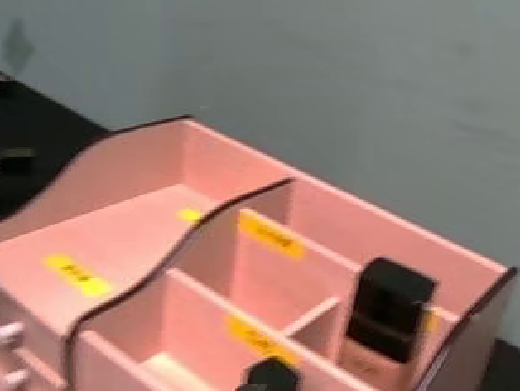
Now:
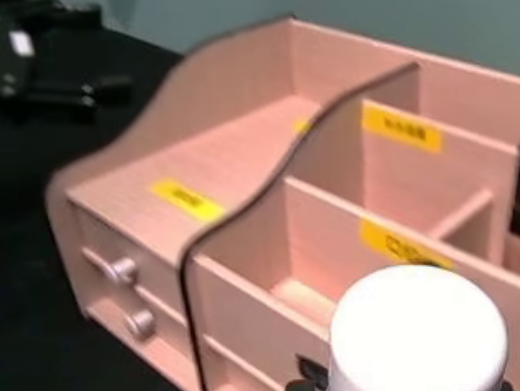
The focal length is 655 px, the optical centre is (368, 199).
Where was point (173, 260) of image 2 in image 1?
[62, 332]
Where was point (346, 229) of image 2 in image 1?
[215, 319]
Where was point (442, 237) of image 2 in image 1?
[293, 334]
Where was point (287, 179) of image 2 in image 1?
[171, 271]
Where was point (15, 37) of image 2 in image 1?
out of view
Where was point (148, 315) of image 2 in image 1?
[22, 375]
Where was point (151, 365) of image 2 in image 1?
out of view
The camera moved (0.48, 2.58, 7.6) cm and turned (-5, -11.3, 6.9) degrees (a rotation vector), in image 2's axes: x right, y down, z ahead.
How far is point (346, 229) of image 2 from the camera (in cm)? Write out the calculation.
Match in image 1: (215, 319)
Lens distortion: small
With the camera's turn undone = (215, 319) rotated by (5, 11.3, -6.9) degrees = (359, 268)
Parallax in y = 268 − 229 = 39 px
Pixels from centre = 268 − 199 = 69 px
Depth = (focal length × move down − pixels from centre × move ahead) / parallax = (655 × 2.58 − 69 × 7.6) / 39 = (1689.9 − 524.4) / 39 = 1165.5 / 39 = 29.9 cm
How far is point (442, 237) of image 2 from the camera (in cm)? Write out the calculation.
Match in image 1: (293, 334)
Lens distortion: small
With the camera's turn undone = (293, 334) rotated by (5, 11.3, -6.9) degrees = (436, 275)
Parallax in y = 275 − 237 = 38 px
Pixels from centre = 275 − 199 = 76 px
Depth = (focal length × move down − pixels from centre × move ahead) / parallax = (655 × 2.58 − 76 × 7.6) / 38 = (1689.9 − 577.6) / 38 = 1112.3 / 38 = 29.3 cm
